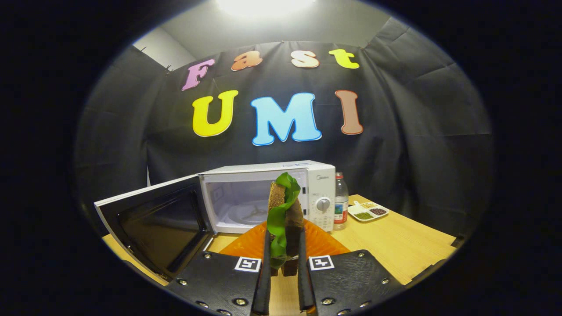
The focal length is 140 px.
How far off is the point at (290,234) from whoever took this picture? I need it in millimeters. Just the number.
105
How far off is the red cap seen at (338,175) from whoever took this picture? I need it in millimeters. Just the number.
401
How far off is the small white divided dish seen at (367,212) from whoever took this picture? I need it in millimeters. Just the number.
455
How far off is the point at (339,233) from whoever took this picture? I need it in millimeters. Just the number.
377
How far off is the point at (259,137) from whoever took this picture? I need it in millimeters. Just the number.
694
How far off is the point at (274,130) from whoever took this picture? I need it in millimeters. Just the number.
688
